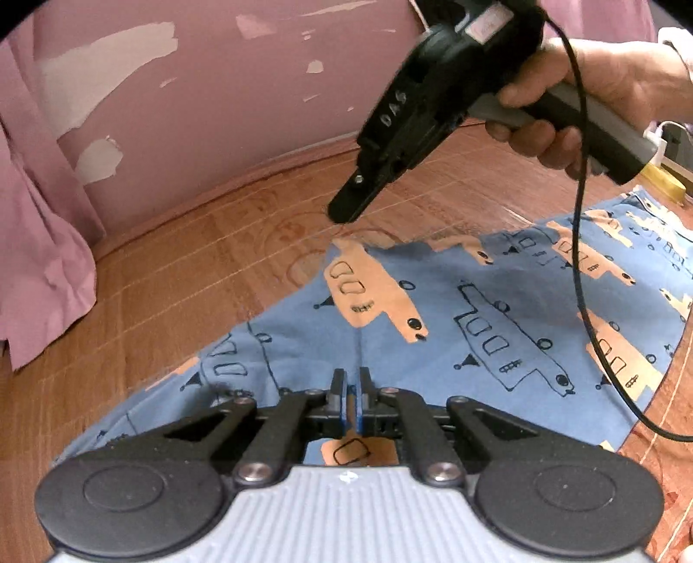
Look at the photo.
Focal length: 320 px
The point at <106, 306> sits 25.2 centimetres from the camera.
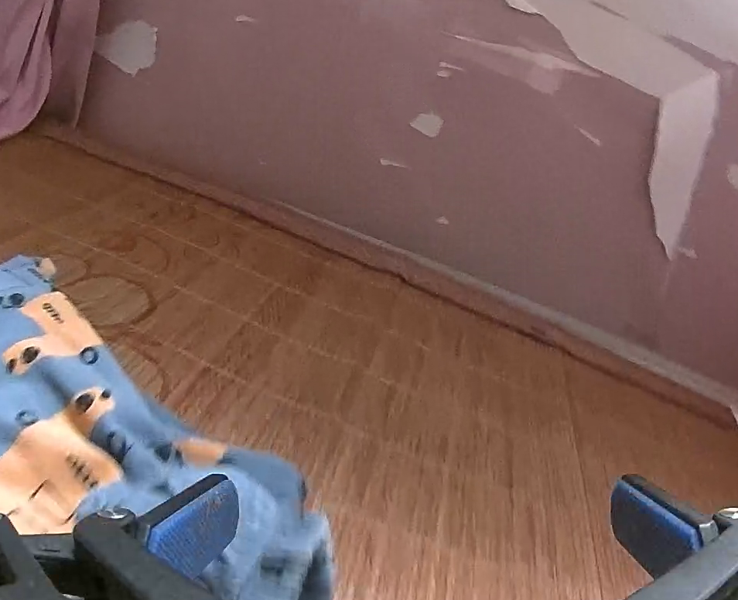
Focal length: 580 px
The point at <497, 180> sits 54.8 centimetres from the camera.
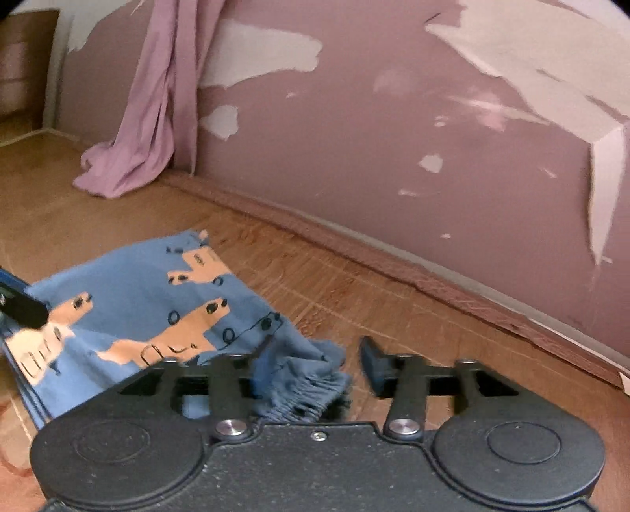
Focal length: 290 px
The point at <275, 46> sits 34.9 centimetres from the camera.
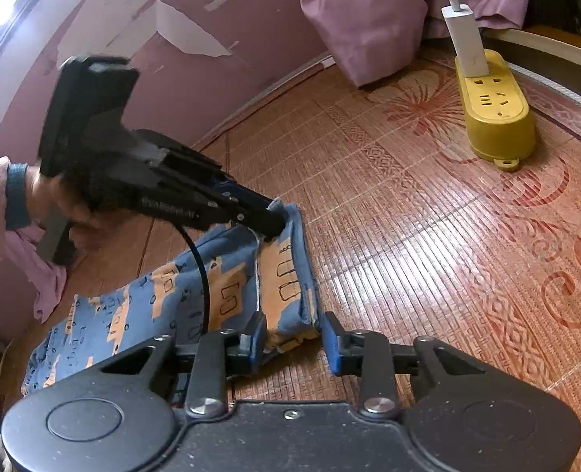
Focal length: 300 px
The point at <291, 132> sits 35.5 centimetres from the camera.
